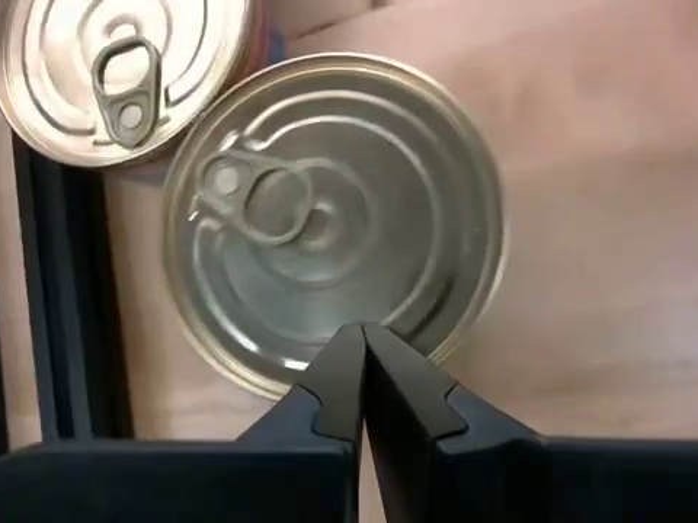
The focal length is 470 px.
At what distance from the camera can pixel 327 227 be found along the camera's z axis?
132 mm

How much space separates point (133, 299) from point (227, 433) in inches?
2.37

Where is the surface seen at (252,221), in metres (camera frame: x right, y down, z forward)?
(-0.028, -0.011, 0.134)

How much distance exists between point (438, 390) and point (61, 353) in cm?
14.5

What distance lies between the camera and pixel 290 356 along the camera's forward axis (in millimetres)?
131

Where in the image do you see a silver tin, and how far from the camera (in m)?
(335, 218), 0.132 m

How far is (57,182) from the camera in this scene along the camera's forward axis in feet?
0.555

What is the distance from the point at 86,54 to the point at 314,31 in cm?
7.7

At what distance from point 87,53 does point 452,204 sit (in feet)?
0.419

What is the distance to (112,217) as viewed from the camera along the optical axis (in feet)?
0.573

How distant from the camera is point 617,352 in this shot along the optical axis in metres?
0.138

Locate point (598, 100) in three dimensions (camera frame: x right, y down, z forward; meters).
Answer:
(0.075, -0.049, 0.146)

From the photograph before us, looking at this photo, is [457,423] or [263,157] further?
[263,157]

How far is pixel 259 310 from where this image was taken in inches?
5.23

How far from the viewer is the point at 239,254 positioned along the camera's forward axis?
13.5 centimetres

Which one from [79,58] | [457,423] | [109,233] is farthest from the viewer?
[109,233]

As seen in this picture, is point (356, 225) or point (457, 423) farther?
point (356, 225)

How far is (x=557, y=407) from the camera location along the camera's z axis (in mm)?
140
